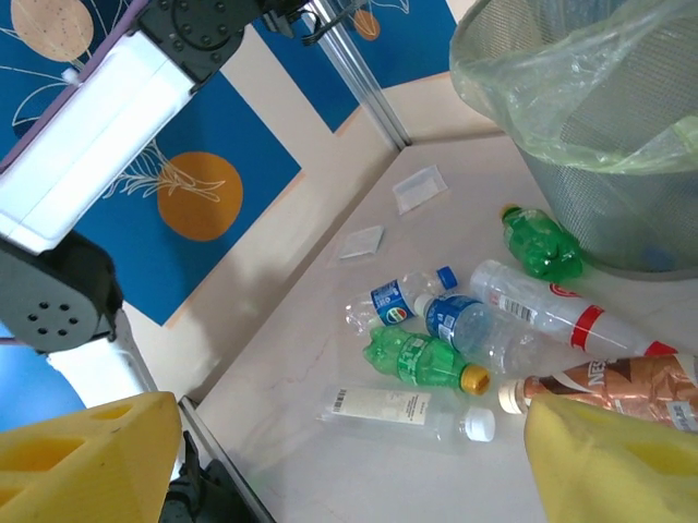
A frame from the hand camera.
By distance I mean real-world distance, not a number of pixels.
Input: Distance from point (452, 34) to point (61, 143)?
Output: 63.7 cm
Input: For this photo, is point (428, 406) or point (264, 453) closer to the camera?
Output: point (428, 406)
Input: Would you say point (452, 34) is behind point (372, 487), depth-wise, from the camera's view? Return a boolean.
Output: true
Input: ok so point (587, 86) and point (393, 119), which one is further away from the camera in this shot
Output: point (393, 119)
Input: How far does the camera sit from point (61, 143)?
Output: 29.5 cm
